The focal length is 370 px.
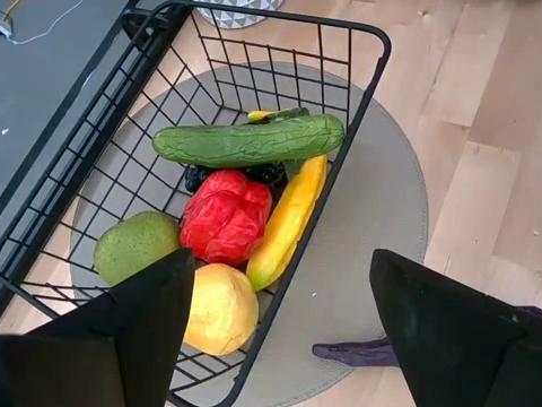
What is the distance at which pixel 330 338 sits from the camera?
12.36 inches

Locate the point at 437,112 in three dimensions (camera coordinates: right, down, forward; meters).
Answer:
(0.165, -0.091, 0.375)

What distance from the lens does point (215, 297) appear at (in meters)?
0.263

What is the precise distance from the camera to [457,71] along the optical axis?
15.26 inches

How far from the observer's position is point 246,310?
26.7 centimetres

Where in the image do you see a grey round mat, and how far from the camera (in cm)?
(392,215), 34.6 cm

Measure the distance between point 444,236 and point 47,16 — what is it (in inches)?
90.74

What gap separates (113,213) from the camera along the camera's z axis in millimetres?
412

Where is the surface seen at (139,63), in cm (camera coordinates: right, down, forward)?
(-15.9, -16.8, 43.0)

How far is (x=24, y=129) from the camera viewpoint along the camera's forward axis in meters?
1.596

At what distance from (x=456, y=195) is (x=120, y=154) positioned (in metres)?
0.375

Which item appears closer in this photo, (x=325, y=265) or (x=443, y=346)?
(x=443, y=346)

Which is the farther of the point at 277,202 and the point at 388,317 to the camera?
the point at 277,202

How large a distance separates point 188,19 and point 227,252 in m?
0.374

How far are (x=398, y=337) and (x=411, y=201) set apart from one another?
0.899 ft

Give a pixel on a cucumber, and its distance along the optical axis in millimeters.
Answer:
(247, 143), 277 millimeters

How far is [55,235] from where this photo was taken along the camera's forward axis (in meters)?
0.416

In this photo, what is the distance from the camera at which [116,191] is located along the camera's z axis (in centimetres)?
42.3

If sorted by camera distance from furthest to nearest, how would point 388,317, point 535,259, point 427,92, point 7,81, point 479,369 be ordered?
point 7,81 → point 427,92 → point 535,259 → point 388,317 → point 479,369
